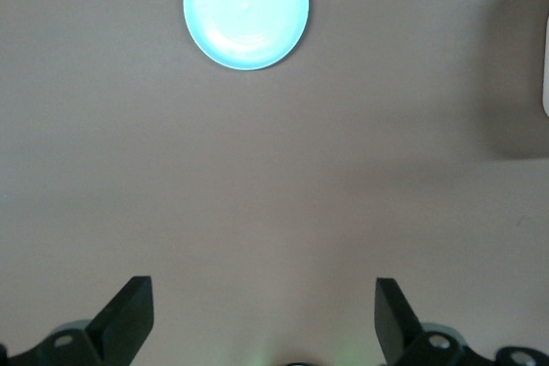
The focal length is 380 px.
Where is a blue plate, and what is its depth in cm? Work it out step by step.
Pixel: (246, 3)
Edge pixels: (183, 3), (309, 3)
Apparent span = 309 − 183 = 126 px
Actual span ≈ 18.6 cm
Depth = focal length × actual span ÷ apparent span = 380 × 18.6 ÷ 126 = 56.1 cm
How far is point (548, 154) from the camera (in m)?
0.584
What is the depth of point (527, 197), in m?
0.601
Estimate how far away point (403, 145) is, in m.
0.596
